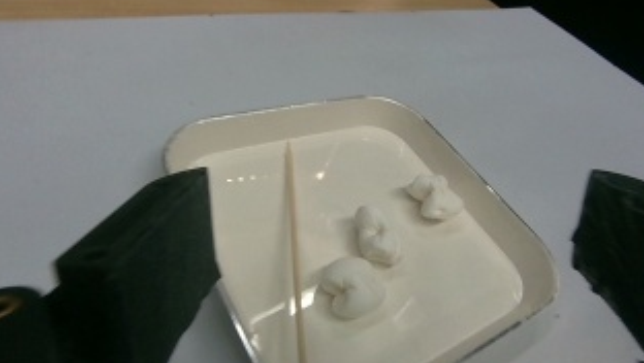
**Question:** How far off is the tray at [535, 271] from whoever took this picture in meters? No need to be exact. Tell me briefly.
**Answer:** In this image, the depth of the tray at [535, 271] is roughly 0.21 metres.

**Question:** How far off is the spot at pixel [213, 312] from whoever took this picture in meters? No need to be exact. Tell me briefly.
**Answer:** In this image, the depth of the spot at pixel [213, 312] is roughly 0.18 metres.

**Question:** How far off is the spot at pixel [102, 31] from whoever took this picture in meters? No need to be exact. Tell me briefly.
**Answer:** In this image, the depth of the spot at pixel [102, 31] is roughly 0.28 metres.

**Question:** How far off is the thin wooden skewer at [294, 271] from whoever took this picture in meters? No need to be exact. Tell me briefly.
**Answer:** In this image, the depth of the thin wooden skewer at [294, 271] is roughly 0.19 metres.

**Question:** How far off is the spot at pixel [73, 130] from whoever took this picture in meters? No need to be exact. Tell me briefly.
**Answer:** In this image, the depth of the spot at pixel [73, 130] is roughly 0.22 metres.

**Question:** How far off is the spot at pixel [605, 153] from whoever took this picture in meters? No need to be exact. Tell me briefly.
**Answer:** In this image, the depth of the spot at pixel [605, 153] is roughly 0.33 metres.

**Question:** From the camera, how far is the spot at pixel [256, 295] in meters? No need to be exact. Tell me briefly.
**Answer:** From the viewpoint of this photo, the spot at pixel [256, 295] is 0.18 metres away.

